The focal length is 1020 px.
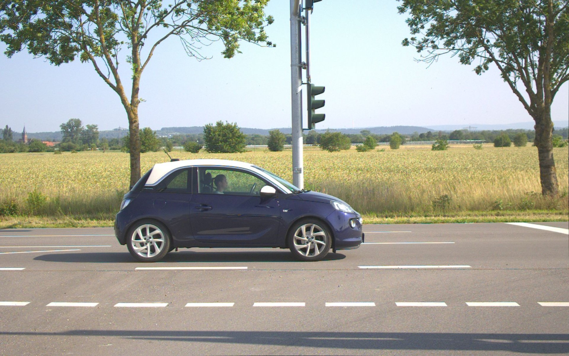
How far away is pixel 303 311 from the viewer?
32.0ft

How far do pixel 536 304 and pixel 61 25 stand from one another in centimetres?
2763

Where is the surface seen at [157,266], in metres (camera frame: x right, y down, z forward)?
(-1.74, 1.27, 14.14)

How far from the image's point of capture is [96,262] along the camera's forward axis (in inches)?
571

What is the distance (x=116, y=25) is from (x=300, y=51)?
13.8m

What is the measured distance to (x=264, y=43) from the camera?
3540 centimetres

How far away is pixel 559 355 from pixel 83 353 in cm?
358

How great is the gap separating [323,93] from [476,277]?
13581 mm

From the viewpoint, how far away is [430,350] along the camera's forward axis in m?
7.86

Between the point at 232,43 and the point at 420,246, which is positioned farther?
the point at 232,43

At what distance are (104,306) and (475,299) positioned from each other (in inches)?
150

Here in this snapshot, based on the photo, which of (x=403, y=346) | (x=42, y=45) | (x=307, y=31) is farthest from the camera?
(x=42, y=45)

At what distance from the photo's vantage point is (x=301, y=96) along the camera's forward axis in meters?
25.8

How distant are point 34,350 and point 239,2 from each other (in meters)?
28.9

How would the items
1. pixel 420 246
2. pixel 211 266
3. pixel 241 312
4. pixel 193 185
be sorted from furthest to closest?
pixel 420 246 > pixel 193 185 > pixel 211 266 > pixel 241 312

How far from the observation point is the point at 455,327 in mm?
8831

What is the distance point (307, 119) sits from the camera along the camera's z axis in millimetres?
25767

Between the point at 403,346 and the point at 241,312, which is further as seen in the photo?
the point at 241,312

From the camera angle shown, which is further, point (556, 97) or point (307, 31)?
point (556, 97)

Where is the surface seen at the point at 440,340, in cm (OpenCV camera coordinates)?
(129, 135, 832)

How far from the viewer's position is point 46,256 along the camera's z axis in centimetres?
1577

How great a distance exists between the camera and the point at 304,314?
31.3 feet

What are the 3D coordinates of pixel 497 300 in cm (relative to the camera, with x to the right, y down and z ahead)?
(223, 130, 1056)
